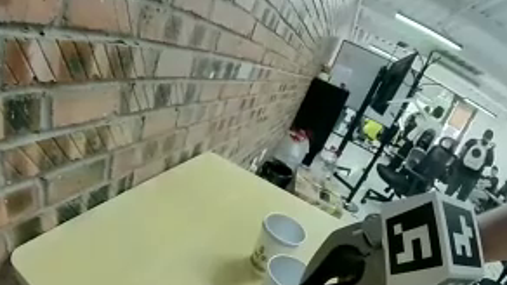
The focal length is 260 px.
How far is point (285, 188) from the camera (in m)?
2.098
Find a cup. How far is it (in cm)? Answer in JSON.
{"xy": [273, 242], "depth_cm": 39.7}
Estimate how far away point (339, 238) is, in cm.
28.7
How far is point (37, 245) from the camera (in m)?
0.323
